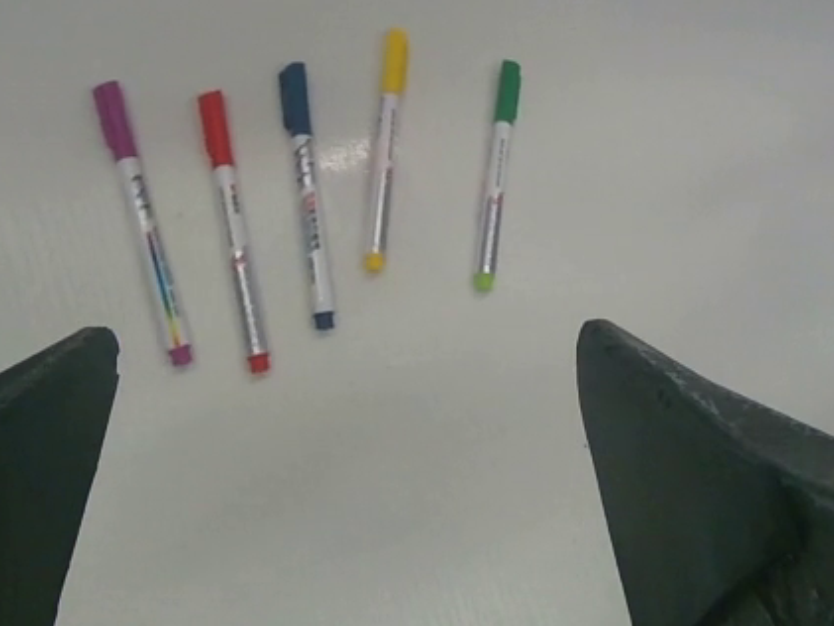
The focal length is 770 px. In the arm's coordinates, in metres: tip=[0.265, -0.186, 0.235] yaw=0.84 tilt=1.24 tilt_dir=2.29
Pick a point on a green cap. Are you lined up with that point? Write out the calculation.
Green cap: at (508, 82)
Spot straight below the gripper: (202, 444)
Error right in the picture ≈ 0.159 m
Error up in the picture ≈ 0.209 m
Picture right, in the arm's axes = (cos(yaw), sin(yaw)) = (cos(0.84), sin(0.84)) = (0.667, 0.745)
Picture up, in the arm's axes = (-sin(yaw), cos(yaw)) = (-0.745, 0.667)
Move = error right · picture right + error up · picture up = 0.159 · (0.667, 0.745) + 0.209 · (-0.745, 0.667) = (-0.050, 0.258) m
Target = tip + move = (0.265, -0.186) + (-0.050, 0.258) = (0.215, 0.072) m
Distance to move = √((-0.050)² + 0.258²) = 0.263 m
Lined up (within 0.02 m)? 0.263 ≥ 0.02, so no
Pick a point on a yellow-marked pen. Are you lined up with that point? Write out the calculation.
Yellow-marked pen: at (399, 42)
Spot straight below the gripper: (202, 444)
Error right in the picture ≈ 0.088 m
Error up in the picture ≈ 0.219 m
Picture right, in the arm's axes = (cos(yaw), sin(yaw)) = (cos(0.84), sin(0.84)) = (0.667, 0.745)
Picture up, in the arm's axes = (-sin(yaw), cos(yaw)) = (-0.745, 0.667)
Move = error right · picture right + error up · picture up = 0.088 · (0.667, 0.745) + 0.219 · (-0.745, 0.667) = (-0.104, 0.212) m
Target = tip + move = (0.265, -0.186) + (-0.104, 0.212) = (0.161, 0.026) m
Distance to move = √((-0.104)² + 0.212²) = 0.236 m
Lined up (within 0.02 m)? 0.236 ≥ 0.02, so no
